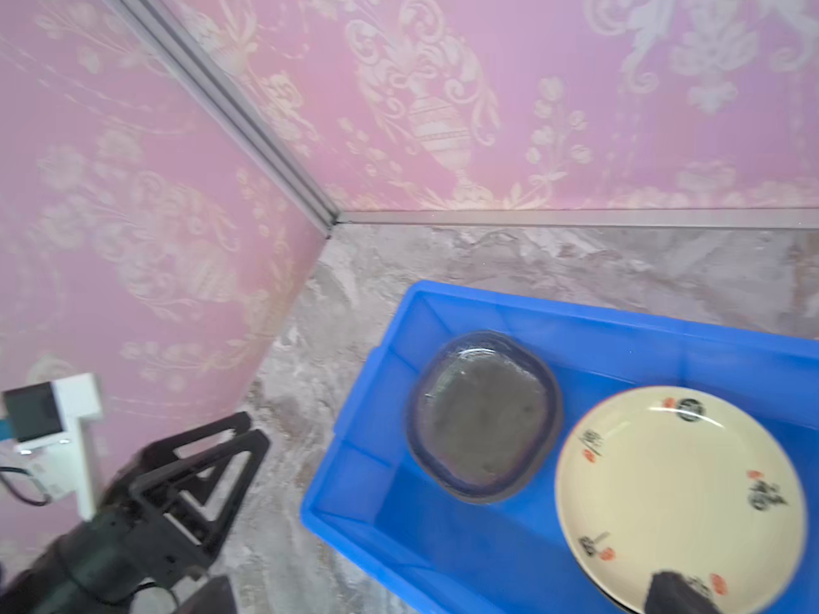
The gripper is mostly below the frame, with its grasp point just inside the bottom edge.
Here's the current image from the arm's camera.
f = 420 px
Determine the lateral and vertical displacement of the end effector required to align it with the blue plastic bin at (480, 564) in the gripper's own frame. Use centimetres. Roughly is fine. Right 4 cm, down 23 cm
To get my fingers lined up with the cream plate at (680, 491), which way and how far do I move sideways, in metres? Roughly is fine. Right 0.18 m
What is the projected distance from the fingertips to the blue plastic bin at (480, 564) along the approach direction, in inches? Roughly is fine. 8 in
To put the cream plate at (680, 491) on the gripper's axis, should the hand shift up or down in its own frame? Down
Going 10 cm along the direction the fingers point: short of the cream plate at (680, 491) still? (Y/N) Y
